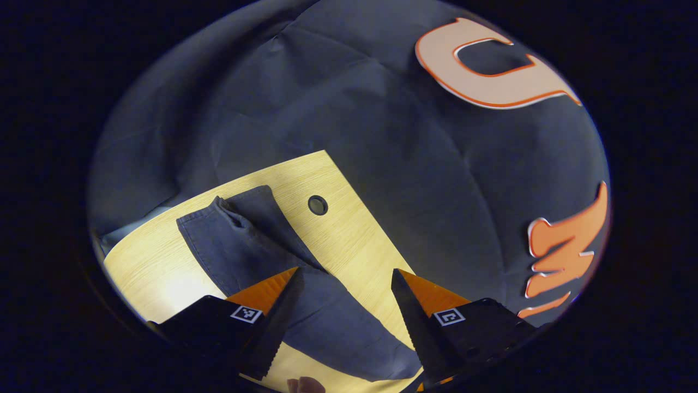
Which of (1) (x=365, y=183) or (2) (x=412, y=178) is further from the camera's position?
(1) (x=365, y=183)

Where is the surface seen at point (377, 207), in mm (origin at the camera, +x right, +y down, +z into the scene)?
(83, 19, 496)

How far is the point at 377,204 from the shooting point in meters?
0.488

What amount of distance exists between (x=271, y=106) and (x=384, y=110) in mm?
364

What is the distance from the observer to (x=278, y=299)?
0.293ft

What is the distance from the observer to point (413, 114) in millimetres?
266

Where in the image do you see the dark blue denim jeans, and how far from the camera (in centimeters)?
(256, 245), 28.4 centimeters

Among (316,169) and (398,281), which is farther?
(316,169)

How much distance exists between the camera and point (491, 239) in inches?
10.47

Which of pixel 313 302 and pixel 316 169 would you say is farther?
pixel 316 169

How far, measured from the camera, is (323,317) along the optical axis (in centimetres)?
29.3

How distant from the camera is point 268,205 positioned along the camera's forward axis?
1.162 ft

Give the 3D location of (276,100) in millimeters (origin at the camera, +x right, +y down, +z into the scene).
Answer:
(-216, -343, 409)

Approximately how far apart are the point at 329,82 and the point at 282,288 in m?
0.445

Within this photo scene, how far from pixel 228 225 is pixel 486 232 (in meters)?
0.502

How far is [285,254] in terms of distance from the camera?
0.318 meters

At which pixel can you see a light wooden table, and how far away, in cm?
[349,234], 46.7 cm

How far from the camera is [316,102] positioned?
1.257 ft

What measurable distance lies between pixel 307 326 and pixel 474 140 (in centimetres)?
50.0
